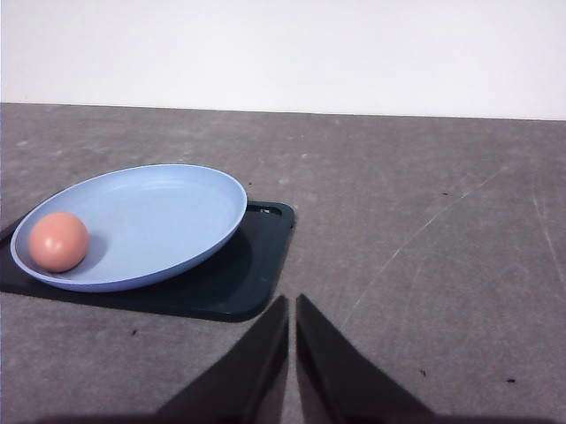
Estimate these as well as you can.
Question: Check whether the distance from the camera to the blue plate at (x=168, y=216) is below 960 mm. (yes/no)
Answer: Yes.

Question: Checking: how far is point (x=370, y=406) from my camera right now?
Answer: Point (x=370, y=406) sits about 67 mm away.

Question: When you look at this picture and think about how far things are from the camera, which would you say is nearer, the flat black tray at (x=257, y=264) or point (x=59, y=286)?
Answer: point (x=59, y=286)

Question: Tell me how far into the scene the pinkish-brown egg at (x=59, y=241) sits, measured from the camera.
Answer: Roughly 312 mm from the viewpoint.

